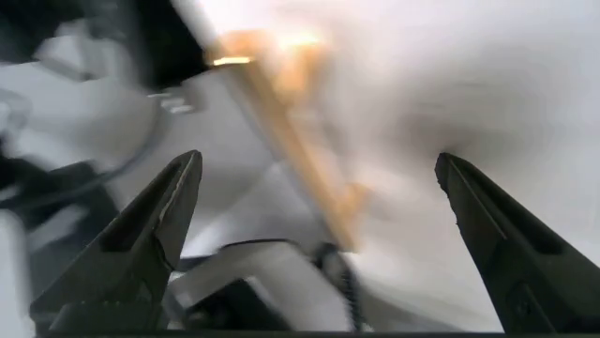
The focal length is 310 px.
<question>Range to the surface at (498, 251) (inches)? Reply in plain English.</question>
<answer>The distance between the lens and the surface at (498, 251) is 3.5 in.</answer>
<question>In three-dimensional space, how far apart are the surface at (520, 264) and the surface at (498, 251) (inches)? Reply in plain English.</question>
<answer>The vector from the surface at (520, 264) to the surface at (498, 251) has a length of 0.4 in.</answer>
<question>What distance is the surface at (520, 264) from the camera at (inches)? Reply in plain English.</question>
<answer>The camera's distance to the surface at (520, 264) comes out to 3.2 in.</answer>
